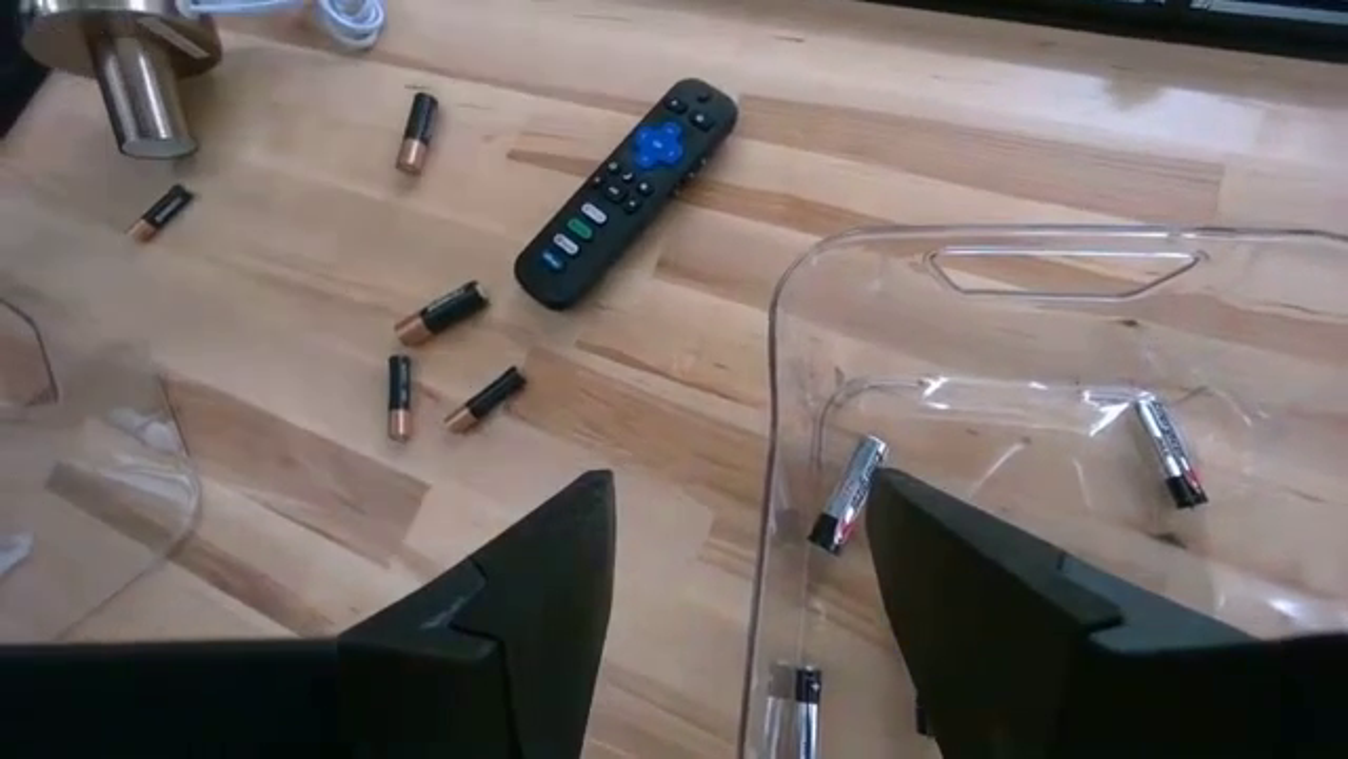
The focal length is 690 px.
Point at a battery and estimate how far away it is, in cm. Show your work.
Position in the image: (835, 526)
Opposite edges: (823, 547), (881, 441)
Apparent size = √((881 - 823)² + (547 - 441)²) = 121 px
Real size ≈ 5.3 cm
Distance = focal length × real size / apparent size = 690 × 5.3 / 121 = 30.2 cm
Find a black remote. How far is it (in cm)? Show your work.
Position in the image: (662, 154)
Opposite edges: (531, 296), (720, 91)
Apparent size = √((720 - 531)² + (296 - 91)²) = 279 px
Real size ≈ 14.2 cm
Distance = focal length × real size / apparent size = 690 × 14.2 / 279 = 35.1 cm
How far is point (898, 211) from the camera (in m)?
0.33
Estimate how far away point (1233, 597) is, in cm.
25.1
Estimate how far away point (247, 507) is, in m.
0.35
